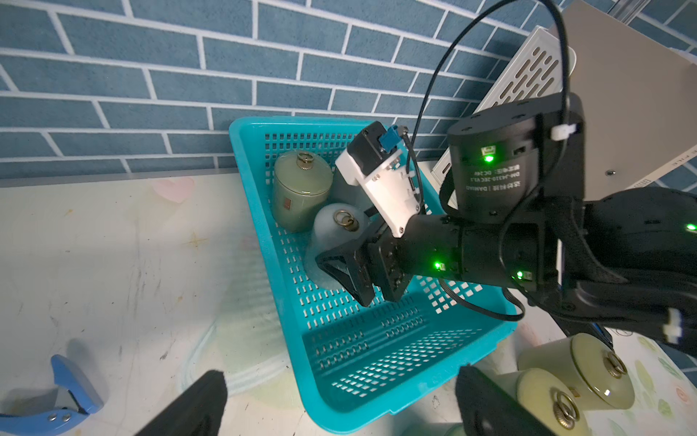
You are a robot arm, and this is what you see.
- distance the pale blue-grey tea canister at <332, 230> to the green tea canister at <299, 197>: 2.8 in
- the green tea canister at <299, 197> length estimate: 4.4 in
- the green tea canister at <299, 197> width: 3.1 in
